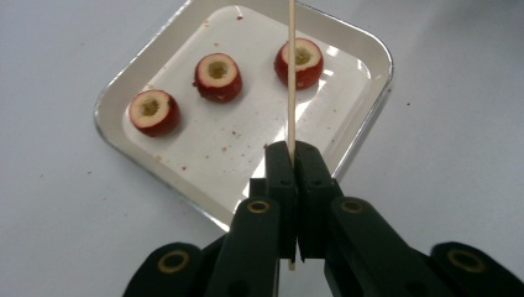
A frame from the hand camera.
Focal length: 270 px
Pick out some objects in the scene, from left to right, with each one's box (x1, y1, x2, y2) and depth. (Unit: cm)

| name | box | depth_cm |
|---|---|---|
| white metal tray | [95, 0, 393, 228] | 16.7 |
| cored red apple | [129, 90, 180, 137] | 17.0 |
| cored red apple | [194, 53, 242, 103] | 17.2 |
| cored red apple | [274, 38, 324, 89] | 16.5 |

